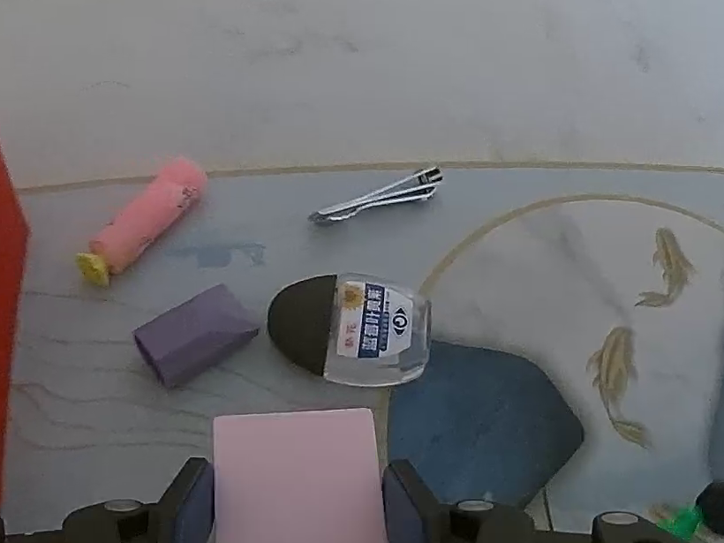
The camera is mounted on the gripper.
Prompt: So how long's the purple toy near (x=208, y=328) (centimeters)? Tell me briefly.
Response: My estimate is 4 cm.

Prompt: How much jaw opening does the purple toy near (x=208, y=328) require (centimeters)? Tell me briefly.
Response: Around 2 cm, I'd say.

Prompt: What's the camera depth reading for the purple toy near (x=208, y=328) (centimeters)? Tell me briefly.
Response: It's 21 cm away.

